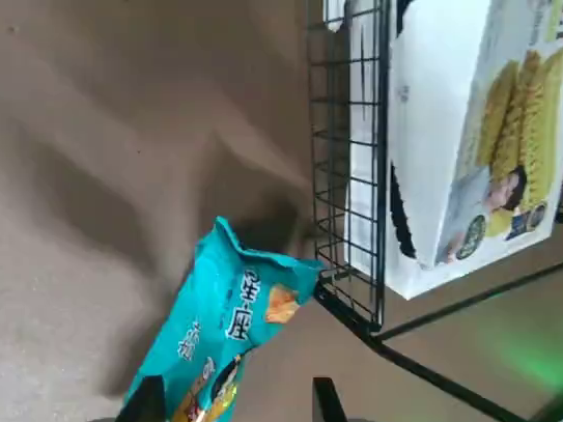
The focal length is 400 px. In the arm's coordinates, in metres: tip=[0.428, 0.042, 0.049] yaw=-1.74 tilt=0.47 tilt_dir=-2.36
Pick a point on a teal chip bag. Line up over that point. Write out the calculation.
Teal chip bag: pixel (238, 294)
Going straight down, the gripper lands at: (239, 388)
Error right in the image ≈ 0.004 m
Error up in the image ≈ 0.036 m
Image right, in the arm's axes = (cos(yaw), sin(yaw)) = (cos(-1.74), sin(-1.74)) = (-0.168, -0.986)
Image up, in the arm's axes = (-sin(yaw), cos(yaw)) = (0.986, -0.168)
Move = error right × image right + error up × image up = 0.004 × (-0.168, -0.986) + 0.036 × (0.986, -0.168) = (0.035, -0.010) m
Target = tip + move = (0.428, 0.042) + (0.035, -0.010) = (0.463, 0.032) m
Distance to move = √(0.035² + (-0.010)²) = 0.036 m
Already lined up (within 0.02 m)? 0.036 ≥ 0.02, so no
